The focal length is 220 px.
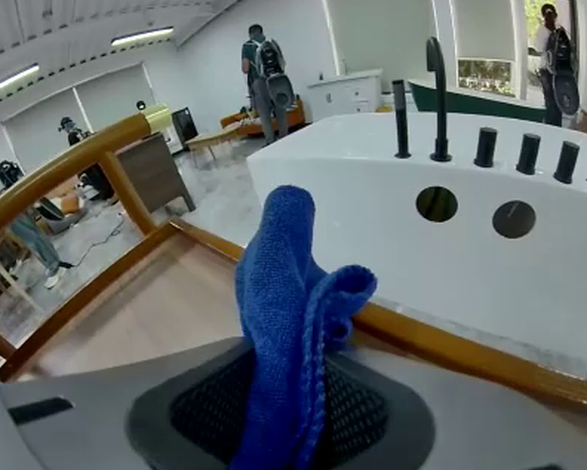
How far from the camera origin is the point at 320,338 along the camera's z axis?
0.288 ft

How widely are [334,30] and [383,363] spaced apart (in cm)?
406.5

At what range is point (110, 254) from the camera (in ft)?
5.625

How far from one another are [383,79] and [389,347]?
3.789 m

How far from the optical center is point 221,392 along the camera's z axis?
70mm

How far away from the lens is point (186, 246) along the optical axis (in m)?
0.219

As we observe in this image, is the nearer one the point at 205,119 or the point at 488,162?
the point at 488,162

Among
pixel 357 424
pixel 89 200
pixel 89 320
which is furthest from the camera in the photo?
pixel 89 200

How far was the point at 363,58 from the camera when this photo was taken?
2728 millimetres

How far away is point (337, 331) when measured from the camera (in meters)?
0.100

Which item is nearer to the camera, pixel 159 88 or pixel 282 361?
pixel 282 361

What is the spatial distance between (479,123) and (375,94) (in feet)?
7.832

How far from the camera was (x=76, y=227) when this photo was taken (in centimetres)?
267.2

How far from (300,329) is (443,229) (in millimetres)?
615

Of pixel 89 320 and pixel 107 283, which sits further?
pixel 107 283

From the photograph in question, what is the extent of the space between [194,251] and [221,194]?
2084 mm

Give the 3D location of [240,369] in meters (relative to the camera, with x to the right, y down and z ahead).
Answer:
(-0.021, 0.054, 0.081)

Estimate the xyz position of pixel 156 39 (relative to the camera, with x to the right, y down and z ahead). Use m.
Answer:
(-3.015, -4.366, 3.528)

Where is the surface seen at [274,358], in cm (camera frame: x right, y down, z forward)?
(-0.7, 5.0, 8.6)

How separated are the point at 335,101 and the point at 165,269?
335.7cm

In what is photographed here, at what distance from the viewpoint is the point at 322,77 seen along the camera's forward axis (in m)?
3.115

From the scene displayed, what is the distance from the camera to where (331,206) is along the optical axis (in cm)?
73.3

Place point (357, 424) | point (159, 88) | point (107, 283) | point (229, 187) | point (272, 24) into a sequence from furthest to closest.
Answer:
point (159, 88) → point (272, 24) → point (229, 187) → point (107, 283) → point (357, 424)
